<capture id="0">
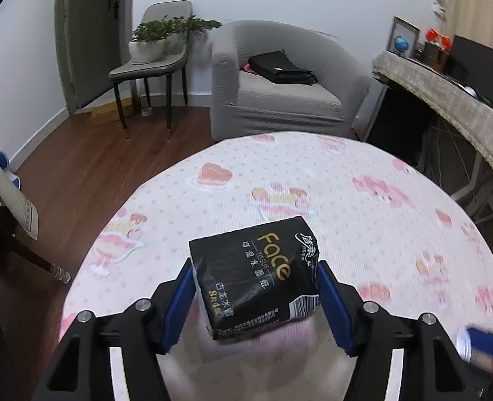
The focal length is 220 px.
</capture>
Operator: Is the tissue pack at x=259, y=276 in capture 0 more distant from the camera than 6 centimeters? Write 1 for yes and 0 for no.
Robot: 1
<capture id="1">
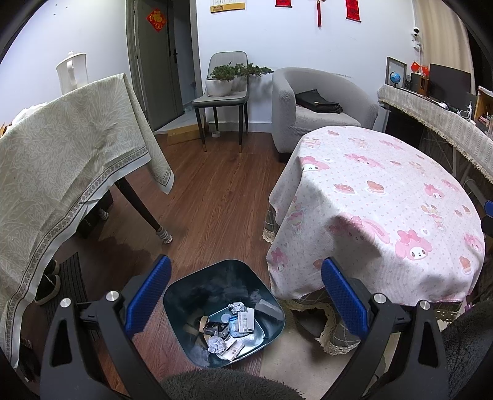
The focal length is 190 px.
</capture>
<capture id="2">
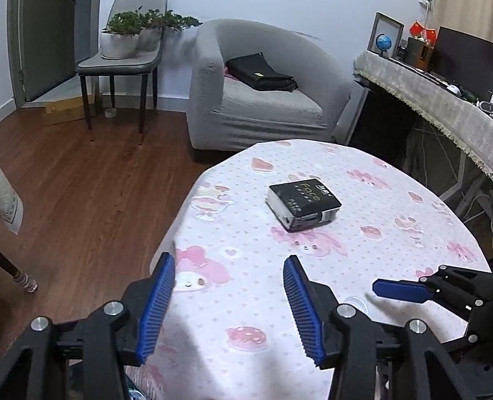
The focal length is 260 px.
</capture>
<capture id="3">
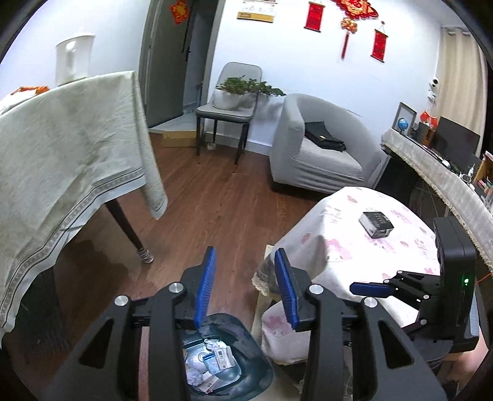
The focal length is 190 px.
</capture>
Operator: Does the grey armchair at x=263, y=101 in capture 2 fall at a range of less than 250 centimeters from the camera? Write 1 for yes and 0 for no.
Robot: 1
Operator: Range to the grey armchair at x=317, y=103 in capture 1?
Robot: Estimated at 112 centimeters.
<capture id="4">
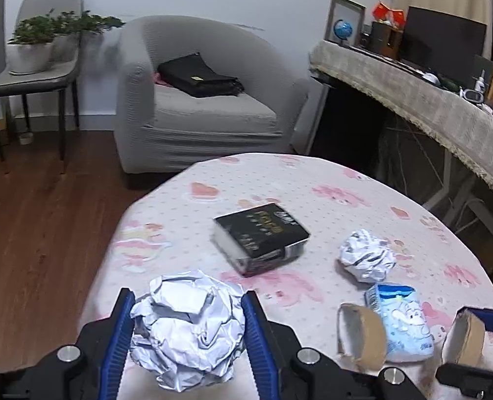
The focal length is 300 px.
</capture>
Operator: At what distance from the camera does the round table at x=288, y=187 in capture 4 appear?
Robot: Maybe 37 centimeters.
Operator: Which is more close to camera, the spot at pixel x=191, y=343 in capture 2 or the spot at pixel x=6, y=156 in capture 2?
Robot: The spot at pixel x=191, y=343 in capture 2 is the nearer one.
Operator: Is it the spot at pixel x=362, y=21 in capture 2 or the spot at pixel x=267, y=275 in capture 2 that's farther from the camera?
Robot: The spot at pixel x=362, y=21 in capture 2 is further.
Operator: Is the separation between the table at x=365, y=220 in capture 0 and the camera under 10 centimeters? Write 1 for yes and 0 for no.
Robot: 0
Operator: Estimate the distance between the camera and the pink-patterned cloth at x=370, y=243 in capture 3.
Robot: About 28 centimeters from the camera.
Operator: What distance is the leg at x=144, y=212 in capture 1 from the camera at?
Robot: Maybe 67 centimeters.
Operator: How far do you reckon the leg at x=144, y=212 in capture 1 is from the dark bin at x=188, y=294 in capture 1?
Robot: About 39 centimeters.
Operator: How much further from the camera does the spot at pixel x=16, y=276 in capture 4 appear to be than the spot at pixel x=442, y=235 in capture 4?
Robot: 29 centimeters more distance.
